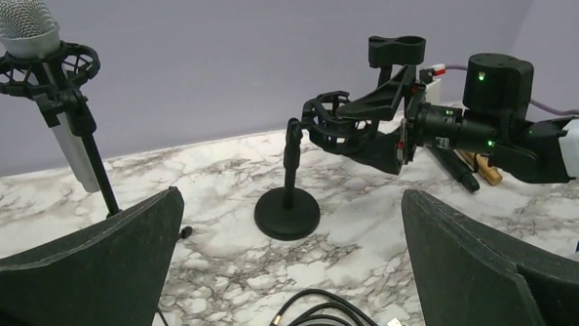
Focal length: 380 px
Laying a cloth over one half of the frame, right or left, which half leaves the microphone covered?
Left
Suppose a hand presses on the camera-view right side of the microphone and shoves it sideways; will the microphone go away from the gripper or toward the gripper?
Away from the gripper
